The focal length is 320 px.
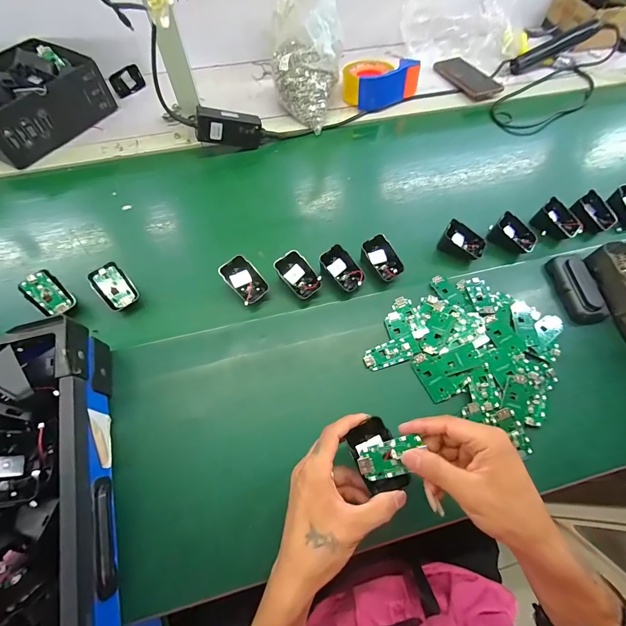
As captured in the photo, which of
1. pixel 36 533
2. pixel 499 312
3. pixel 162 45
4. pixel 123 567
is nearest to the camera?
pixel 36 533

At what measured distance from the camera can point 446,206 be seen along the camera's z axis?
0.59m

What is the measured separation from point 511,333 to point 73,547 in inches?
20.93

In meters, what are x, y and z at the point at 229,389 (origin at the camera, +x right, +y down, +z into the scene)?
(-0.109, 0.100, 0.424)

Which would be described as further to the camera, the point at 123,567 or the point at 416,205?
the point at 416,205

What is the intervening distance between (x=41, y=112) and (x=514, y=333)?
86.7 centimetres

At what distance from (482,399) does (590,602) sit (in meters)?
0.20

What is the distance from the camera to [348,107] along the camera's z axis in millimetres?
704

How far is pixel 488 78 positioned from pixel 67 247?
0.95 meters

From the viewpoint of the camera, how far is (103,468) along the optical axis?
35.5cm

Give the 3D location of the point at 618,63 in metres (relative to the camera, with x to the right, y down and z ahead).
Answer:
(0.801, -0.654, 0.851)

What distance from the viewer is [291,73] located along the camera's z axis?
61.3 centimetres

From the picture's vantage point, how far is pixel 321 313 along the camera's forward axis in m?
0.48

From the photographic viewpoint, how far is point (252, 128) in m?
0.60

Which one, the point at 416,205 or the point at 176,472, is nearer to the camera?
the point at 176,472

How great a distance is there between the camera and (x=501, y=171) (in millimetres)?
626

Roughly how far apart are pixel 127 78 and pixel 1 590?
0.88 metres

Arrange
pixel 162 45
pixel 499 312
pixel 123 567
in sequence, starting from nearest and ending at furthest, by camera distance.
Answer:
1. pixel 123 567
2. pixel 499 312
3. pixel 162 45

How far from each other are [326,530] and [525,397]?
29.8 centimetres

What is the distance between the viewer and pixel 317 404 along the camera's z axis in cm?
43.0

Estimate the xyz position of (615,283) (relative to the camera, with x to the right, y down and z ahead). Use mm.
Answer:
(441, -43, 473)

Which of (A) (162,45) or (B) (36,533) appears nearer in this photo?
(B) (36,533)

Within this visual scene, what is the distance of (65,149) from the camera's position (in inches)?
24.90
